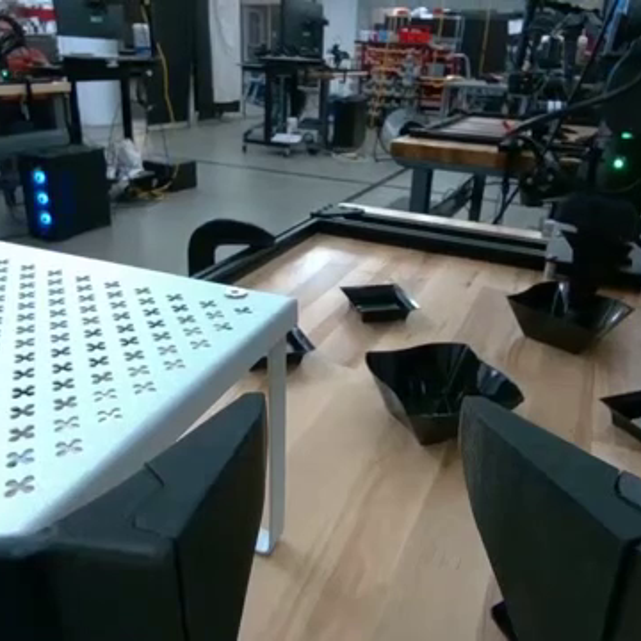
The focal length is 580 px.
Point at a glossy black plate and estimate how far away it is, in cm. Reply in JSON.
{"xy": [565, 323], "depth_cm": 47.5}
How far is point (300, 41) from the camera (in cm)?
434.6
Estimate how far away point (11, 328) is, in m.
0.21
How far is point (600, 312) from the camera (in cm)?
52.8
